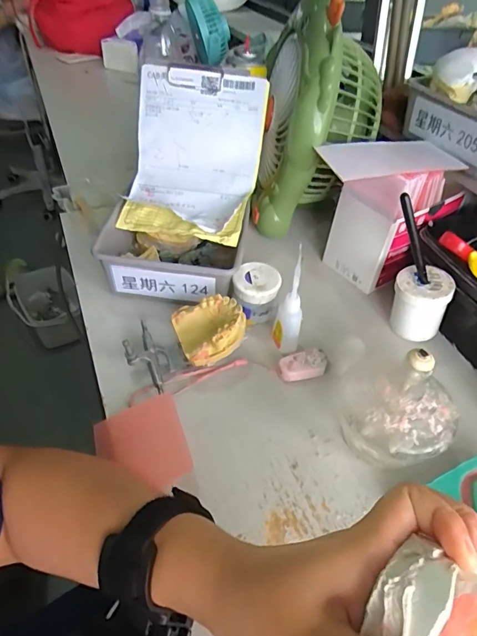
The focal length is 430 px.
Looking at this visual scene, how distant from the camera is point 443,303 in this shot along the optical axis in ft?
1.436

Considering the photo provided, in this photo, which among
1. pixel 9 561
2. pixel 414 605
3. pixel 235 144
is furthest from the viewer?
pixel 235 144

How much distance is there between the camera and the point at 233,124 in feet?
1.688

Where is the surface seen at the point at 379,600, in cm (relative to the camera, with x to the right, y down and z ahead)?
(5.4, 10.7, 16.2)

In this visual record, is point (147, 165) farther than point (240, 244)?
Yes

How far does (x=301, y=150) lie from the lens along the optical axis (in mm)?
492

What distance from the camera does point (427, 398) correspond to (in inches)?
12.93

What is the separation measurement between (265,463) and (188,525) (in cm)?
12.5

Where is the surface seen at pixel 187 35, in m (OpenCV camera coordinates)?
(-0.146, -0.806, 1.218)

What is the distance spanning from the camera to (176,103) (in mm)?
520

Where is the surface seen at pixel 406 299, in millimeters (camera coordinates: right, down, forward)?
(172, -19, 439)

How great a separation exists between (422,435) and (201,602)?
199 millimetres

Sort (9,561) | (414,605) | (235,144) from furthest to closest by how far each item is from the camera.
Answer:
1. (235,144)
2. (9,561)
3. (414,605)

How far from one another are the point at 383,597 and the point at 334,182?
19.40 inches

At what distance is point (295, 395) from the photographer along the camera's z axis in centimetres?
40.7

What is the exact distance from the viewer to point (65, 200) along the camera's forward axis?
0.569 m

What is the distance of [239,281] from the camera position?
0.444m

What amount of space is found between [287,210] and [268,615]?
0.475 m

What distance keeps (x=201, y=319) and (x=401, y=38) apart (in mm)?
504

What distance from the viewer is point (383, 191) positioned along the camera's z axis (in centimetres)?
44.6

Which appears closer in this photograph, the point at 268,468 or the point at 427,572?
the point at 427,572

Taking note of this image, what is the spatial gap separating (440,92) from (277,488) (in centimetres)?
48.0
